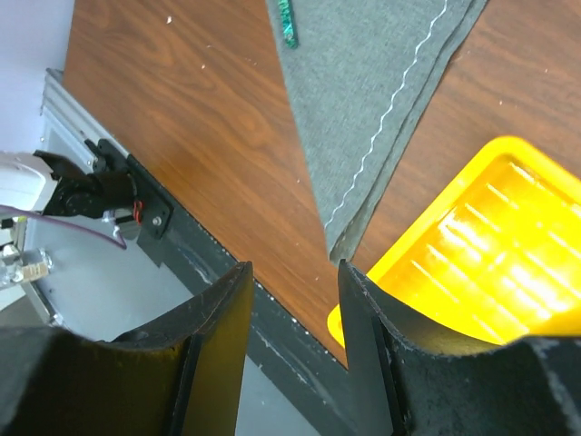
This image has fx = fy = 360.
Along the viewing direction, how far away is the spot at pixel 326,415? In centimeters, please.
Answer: around 47.8 cm
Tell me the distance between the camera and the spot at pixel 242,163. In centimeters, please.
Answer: around 46.9 cm
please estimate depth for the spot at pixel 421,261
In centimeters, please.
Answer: around 36.8 cm
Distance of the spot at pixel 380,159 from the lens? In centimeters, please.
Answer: around 36.6 cm
